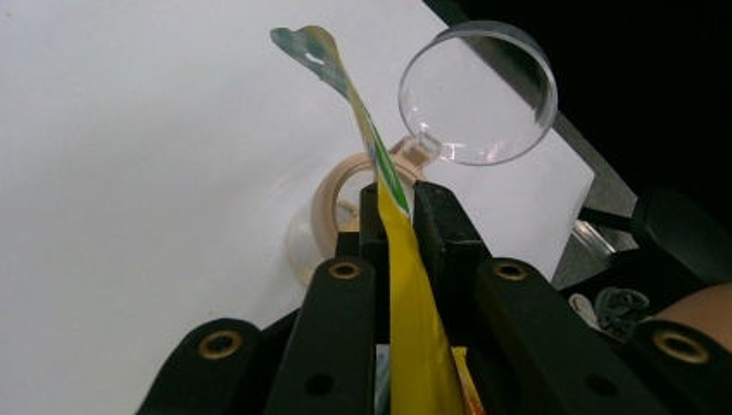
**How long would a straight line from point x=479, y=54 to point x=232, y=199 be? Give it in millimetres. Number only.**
192

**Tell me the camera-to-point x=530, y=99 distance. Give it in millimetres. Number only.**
184

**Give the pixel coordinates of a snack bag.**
x=406, y=286

